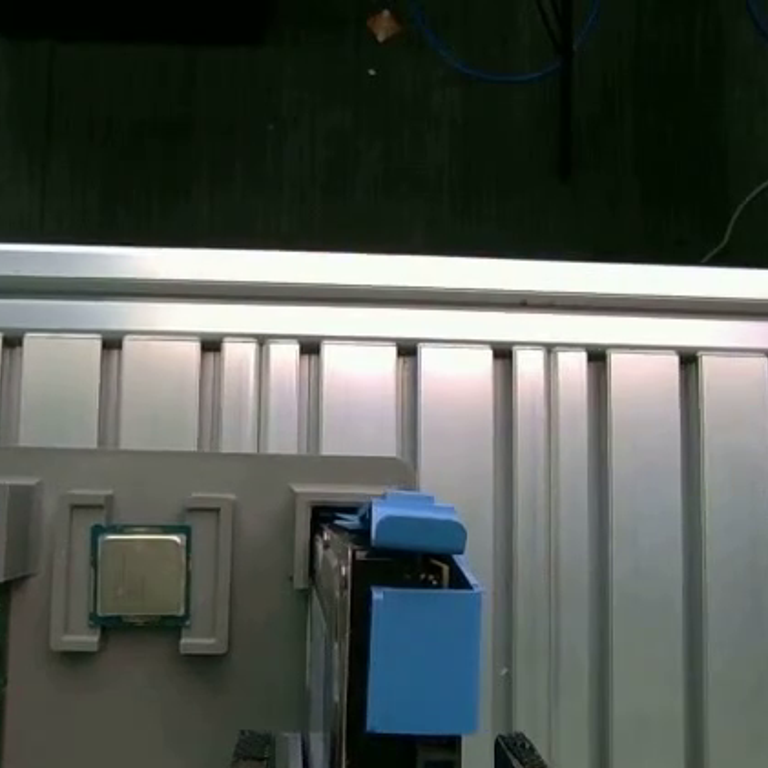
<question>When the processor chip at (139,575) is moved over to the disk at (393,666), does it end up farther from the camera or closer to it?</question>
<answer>closer</answer>
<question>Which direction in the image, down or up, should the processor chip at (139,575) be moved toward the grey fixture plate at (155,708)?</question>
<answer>down</answer>
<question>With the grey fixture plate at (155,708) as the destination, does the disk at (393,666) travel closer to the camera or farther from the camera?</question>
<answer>farther</answer>
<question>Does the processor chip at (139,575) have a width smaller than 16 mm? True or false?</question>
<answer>False.</answer>
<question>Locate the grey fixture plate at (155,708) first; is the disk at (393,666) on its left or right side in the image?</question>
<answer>right</answer>
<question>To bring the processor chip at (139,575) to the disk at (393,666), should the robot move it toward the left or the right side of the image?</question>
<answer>right</answer>
